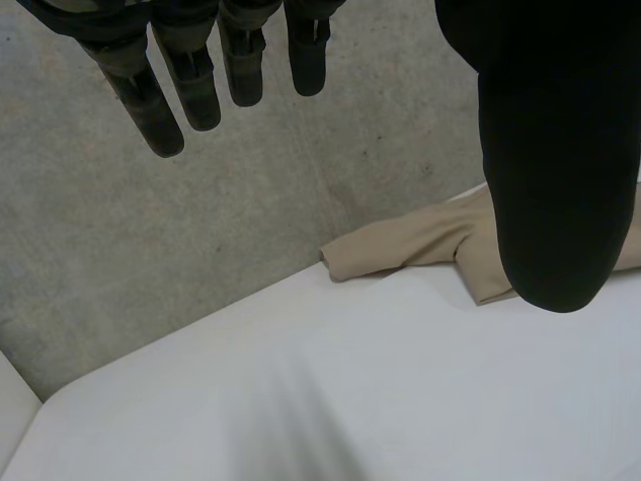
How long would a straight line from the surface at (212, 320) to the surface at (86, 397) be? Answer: 8 inches.
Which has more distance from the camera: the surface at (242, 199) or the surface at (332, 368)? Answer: The surface at (242, 199).
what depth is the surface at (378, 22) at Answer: 27 inches.
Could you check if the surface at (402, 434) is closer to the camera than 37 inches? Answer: Yes.
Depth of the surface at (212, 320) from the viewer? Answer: 27 inches.
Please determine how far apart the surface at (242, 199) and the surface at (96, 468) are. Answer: 17 inches.
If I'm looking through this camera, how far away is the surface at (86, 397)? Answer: 23 inches.
